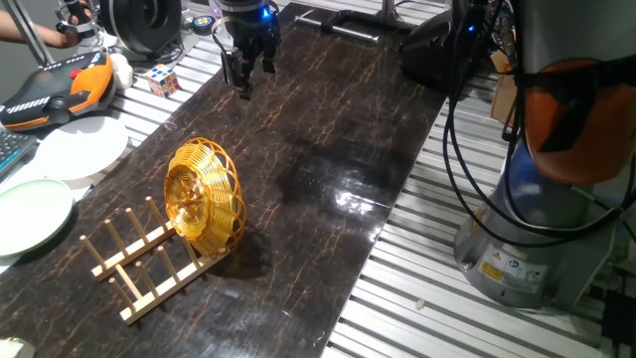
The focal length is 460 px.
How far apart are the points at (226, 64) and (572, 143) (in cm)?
50.5
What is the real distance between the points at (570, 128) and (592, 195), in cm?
8.3
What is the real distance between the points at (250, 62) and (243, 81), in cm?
3.3
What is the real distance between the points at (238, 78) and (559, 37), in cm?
46.9
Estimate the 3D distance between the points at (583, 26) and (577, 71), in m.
0.04
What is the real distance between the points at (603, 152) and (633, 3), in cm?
14.3
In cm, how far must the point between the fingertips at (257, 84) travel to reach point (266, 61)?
4.8
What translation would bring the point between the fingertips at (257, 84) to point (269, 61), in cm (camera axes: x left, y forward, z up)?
-2.1, 0.6, 4.3
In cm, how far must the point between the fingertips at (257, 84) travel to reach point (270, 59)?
5.1
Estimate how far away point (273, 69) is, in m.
0.85
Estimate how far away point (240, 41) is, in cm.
72.5
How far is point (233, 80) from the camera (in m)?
0.75
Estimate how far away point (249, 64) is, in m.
0.75
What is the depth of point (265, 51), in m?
0.83
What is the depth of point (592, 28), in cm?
43.6
